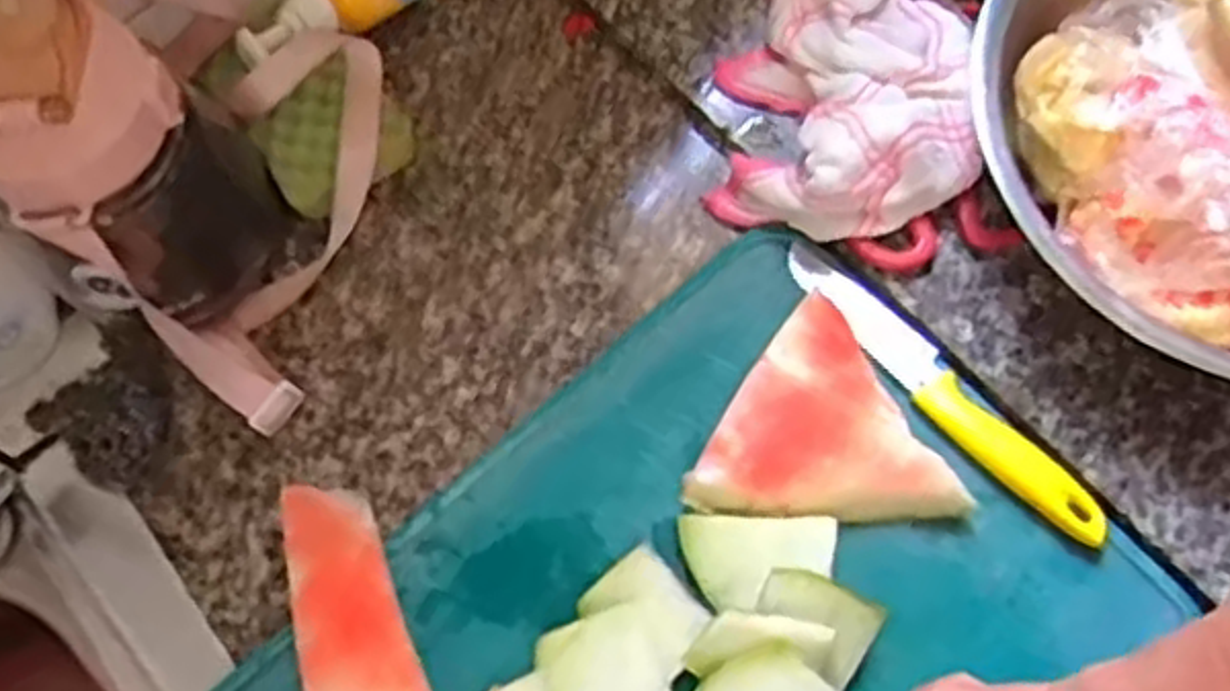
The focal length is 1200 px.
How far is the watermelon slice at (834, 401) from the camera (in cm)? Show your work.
Edges: (683, 496), (971, 496)
Actual size ≈ 13.6 cm
Size in pixels = 971 - 683 = 288 px
Depth = focal length * actual size / size in pixels = 1200 * 13.6 / 288 = 56.7 cm
